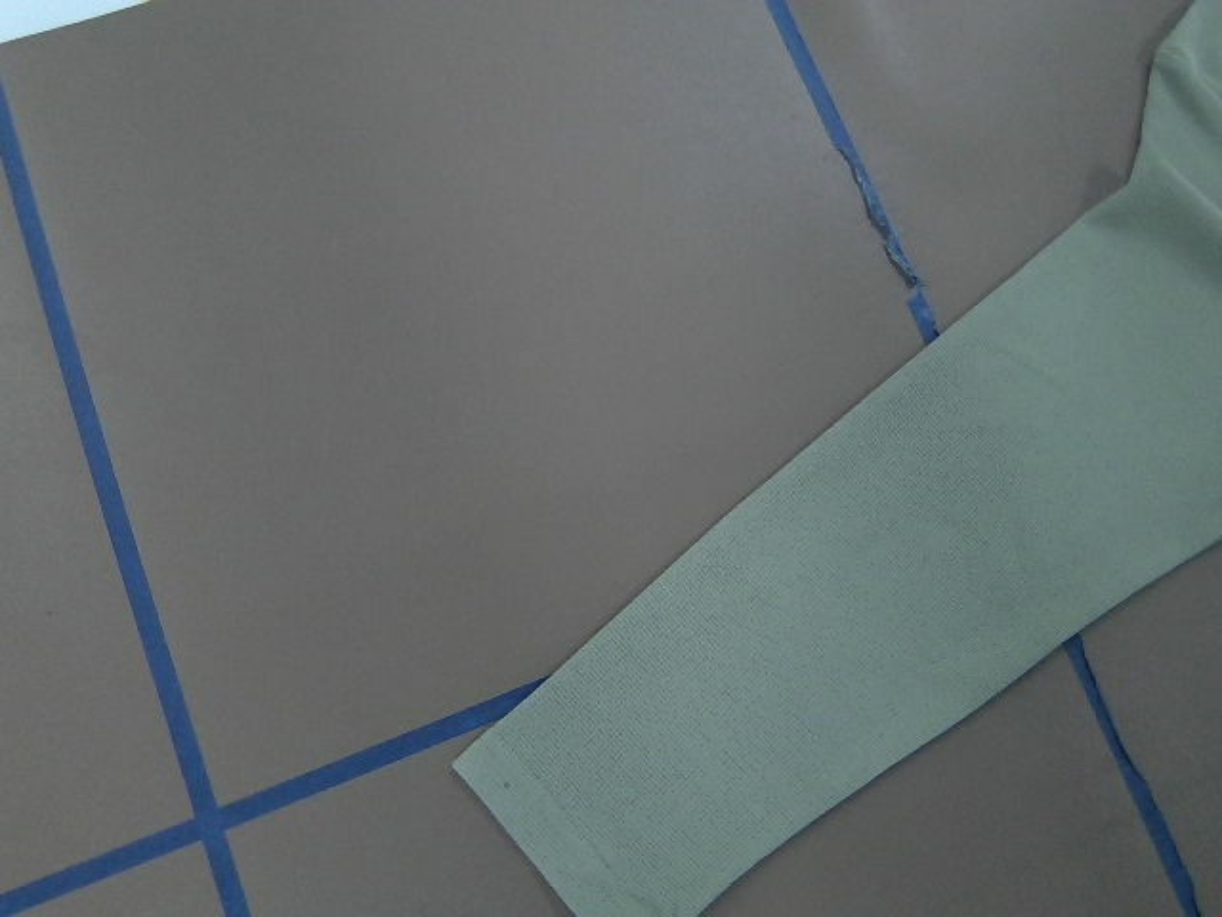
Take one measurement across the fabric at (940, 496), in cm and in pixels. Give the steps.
Real size ≈ 15.0 cm
Edges: (853, 412), (1076, 629)
Size in the image = √((1076 - 853)² + (629 - 412)²) = 311 px
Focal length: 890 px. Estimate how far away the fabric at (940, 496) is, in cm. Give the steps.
Distance from the camera = focal length × real size / size in the image = 890 × 15.0 / 311 = 42.9 cm
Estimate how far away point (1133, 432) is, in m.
0.452
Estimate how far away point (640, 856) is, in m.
0.400
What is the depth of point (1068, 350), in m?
0.458
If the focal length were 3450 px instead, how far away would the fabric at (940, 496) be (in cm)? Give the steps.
Distance from the camera = focal length × real size / size in the image = 3450 × 15.0 / 311 = 166.4 cm
